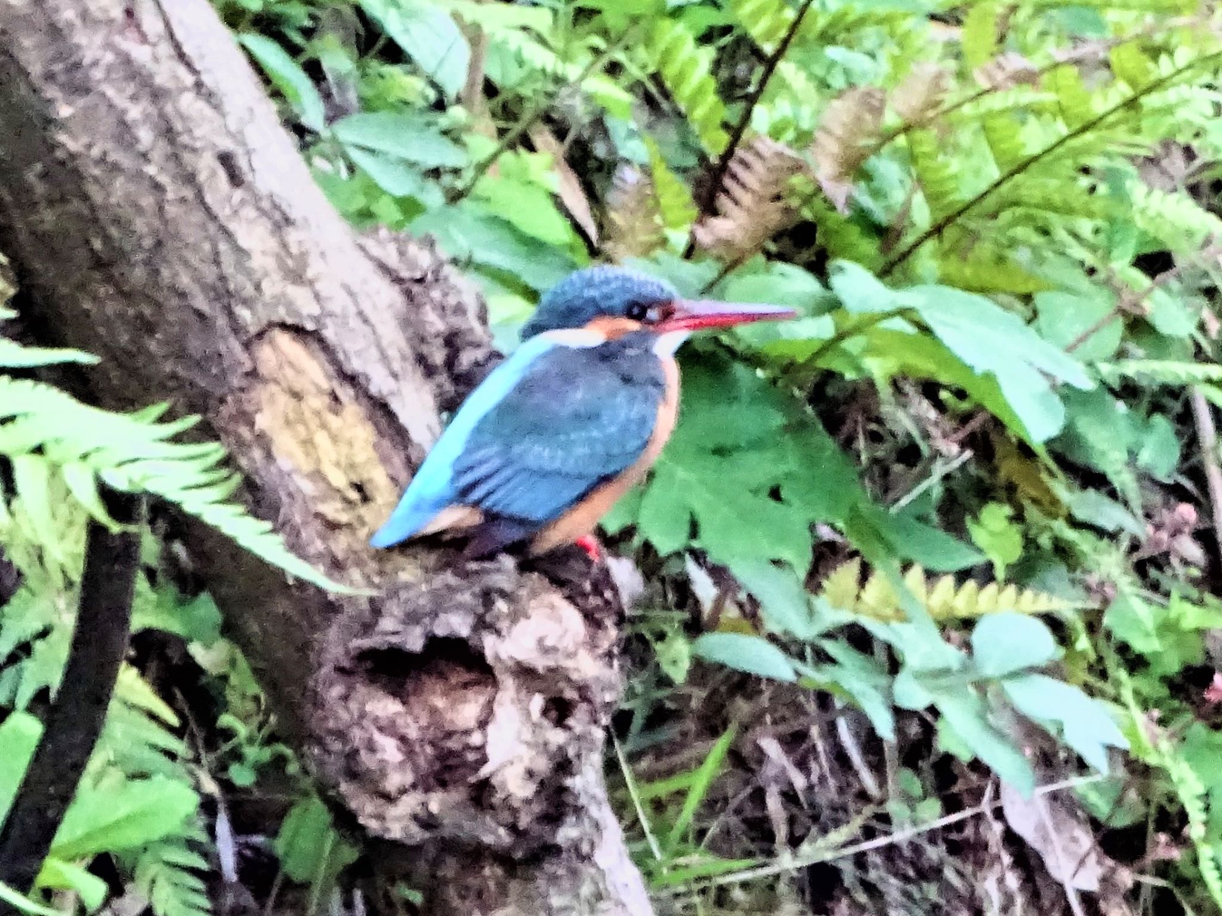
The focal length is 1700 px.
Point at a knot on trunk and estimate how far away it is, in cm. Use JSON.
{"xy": [472, 709], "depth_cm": 44.1}
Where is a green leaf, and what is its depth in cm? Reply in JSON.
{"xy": [978, 342], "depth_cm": 49.6}
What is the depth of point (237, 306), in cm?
48.6
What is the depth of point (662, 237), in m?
0.626
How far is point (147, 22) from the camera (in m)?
0.497
